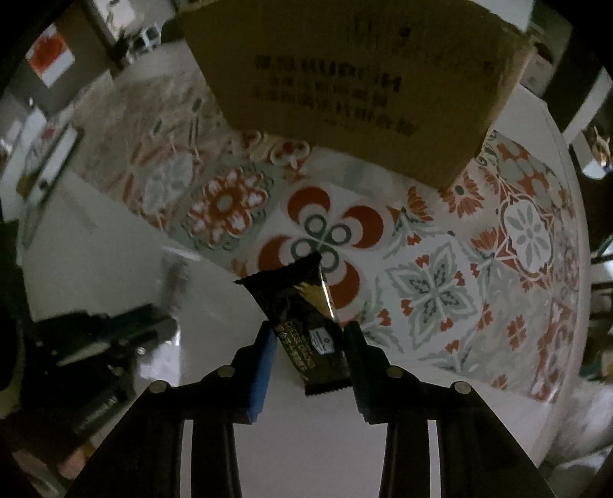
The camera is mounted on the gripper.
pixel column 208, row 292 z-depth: 16.7 cm.
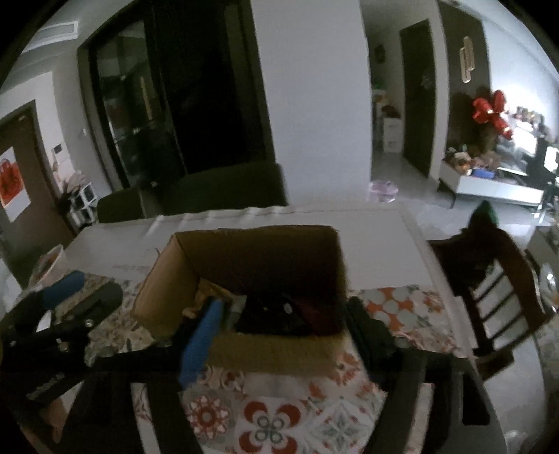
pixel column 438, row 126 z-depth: 165.5 cm.
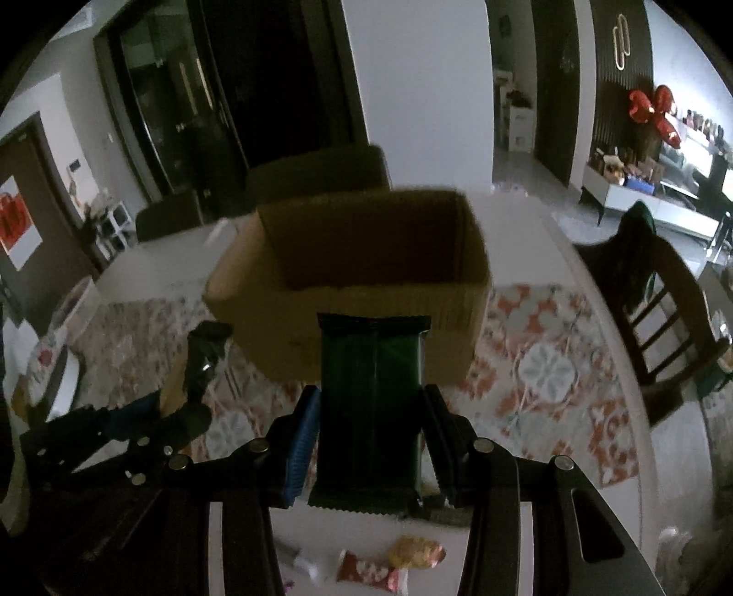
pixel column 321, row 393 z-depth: 11.7 cm.
